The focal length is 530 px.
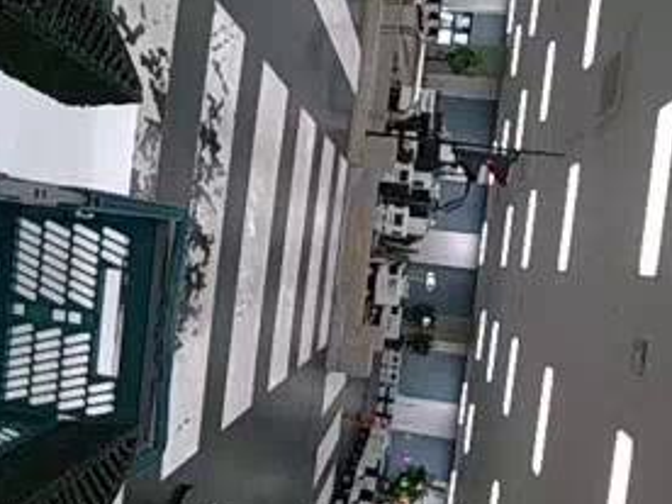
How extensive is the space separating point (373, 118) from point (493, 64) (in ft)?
29.847

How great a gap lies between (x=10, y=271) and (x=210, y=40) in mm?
2277

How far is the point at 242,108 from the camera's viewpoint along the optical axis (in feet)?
9.544

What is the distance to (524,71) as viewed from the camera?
10812mm

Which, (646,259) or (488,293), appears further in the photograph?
(488,293)

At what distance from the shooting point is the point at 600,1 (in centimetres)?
616.9

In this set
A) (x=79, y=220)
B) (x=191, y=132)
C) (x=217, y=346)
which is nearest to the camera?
(x=79, y=220)

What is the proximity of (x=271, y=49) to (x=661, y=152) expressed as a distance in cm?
288.3

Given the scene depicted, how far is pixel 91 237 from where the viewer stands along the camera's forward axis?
42.7 centimetres

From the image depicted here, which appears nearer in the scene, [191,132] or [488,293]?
[191,132]

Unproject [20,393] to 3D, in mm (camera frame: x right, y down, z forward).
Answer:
(-260, 117, 432)

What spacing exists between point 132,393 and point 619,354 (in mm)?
4555

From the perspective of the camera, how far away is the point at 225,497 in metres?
3.429

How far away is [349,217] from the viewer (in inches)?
273.49

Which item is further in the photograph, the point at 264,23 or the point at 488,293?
the point at 488,293

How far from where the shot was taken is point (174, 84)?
2.178m

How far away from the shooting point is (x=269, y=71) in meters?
3.281

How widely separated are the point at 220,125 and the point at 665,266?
10.080ft

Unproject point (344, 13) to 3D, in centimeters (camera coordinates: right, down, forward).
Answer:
(8.5, -232.3, 516.6)

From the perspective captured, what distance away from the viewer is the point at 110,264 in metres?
0.422

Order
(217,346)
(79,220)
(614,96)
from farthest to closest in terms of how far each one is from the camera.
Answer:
1. (614,96)
2. (217,346)
3. (79,220)

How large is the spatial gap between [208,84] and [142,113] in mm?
615

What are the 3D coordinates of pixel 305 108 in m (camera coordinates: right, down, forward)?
(-0.239, -1.137, 4.206)
